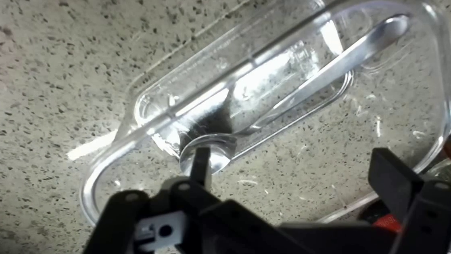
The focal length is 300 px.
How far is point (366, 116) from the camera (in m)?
0.258
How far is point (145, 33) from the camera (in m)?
0.181
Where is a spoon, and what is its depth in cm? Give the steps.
Location: (391, 28)
Edge pixels: (181, 170), (408, 28)
Apparent size = √((408 − 181)² + (170 − 28)²) = 268 px
True size ≈ 19.8 cm
Depth = focal length × true size ÷ apparent size = 300 × 19.8 ÷ 268 = 22.2 cm
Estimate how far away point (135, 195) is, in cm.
10.9
